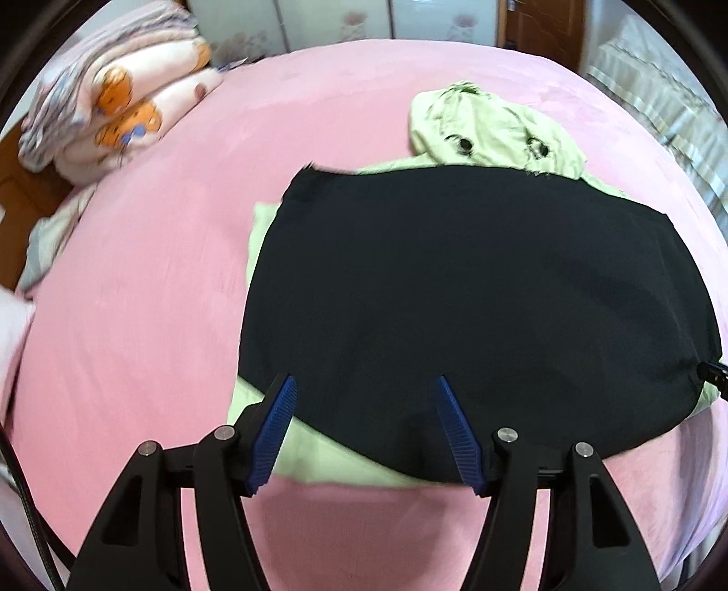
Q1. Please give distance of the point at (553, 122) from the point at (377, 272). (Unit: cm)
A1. 40.6cm

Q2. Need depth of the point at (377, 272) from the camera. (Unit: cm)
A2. 21.2cm

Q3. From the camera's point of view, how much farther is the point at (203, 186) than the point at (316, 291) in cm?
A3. 12.4cm

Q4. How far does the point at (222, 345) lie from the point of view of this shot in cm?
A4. 21.6cm

